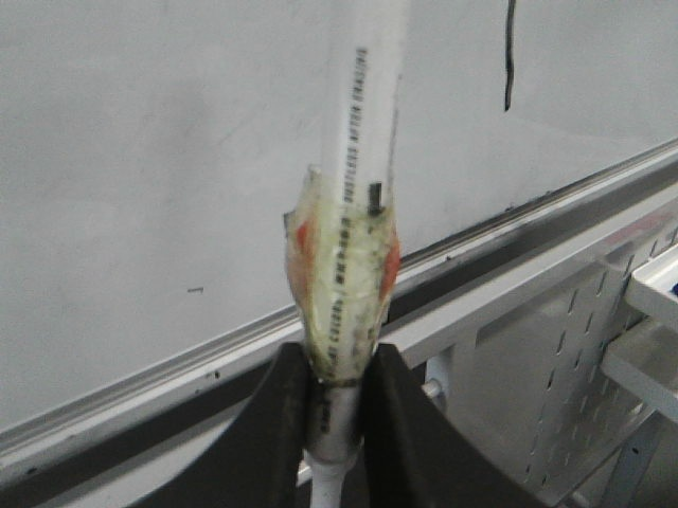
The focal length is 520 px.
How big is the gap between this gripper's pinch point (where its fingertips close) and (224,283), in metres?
0.08

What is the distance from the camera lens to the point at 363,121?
0.09 metres

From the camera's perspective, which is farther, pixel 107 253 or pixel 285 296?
pixel 285 296

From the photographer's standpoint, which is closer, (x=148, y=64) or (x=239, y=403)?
(x=148, y=64)

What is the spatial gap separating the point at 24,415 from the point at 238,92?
0.391 feet

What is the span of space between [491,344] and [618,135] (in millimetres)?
152

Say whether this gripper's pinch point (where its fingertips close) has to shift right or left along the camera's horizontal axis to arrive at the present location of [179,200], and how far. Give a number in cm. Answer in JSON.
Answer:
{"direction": "left", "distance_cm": 4.9}

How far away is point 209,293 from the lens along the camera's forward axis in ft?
0.60

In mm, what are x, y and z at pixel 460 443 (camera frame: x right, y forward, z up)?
(17, 76, -31)

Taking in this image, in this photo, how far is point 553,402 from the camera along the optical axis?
474 millimetres

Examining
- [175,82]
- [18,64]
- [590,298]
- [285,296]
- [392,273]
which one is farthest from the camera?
[590,298]

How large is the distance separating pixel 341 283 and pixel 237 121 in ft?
0.28

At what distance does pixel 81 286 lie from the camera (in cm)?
15.5

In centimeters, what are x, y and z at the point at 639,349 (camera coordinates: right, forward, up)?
(28.5, 50.3, -11.2)

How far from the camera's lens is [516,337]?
36.7 cm

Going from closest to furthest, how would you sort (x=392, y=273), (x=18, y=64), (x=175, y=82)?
1. (x=392, y=273)
2. (x=18, y=64)
3. (x=175, y=82)

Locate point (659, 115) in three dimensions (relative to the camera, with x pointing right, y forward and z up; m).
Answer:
(0.209, 0.344, 0.076)

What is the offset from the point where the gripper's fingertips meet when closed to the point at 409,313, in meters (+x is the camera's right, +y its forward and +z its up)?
(0.037, 0.159, -0.010)

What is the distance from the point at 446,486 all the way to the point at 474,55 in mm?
187

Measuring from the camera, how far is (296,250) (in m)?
0.10

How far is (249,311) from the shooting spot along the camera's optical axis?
0.652 feet

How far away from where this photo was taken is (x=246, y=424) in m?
0.08

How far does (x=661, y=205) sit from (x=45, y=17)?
1.410 ft

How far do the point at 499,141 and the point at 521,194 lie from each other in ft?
0.15

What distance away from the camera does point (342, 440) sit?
4.33 inches

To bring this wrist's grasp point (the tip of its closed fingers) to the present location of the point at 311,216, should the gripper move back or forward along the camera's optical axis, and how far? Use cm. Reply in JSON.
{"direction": "back", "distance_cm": 1.8}

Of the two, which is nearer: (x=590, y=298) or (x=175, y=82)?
(x=175, y=82)
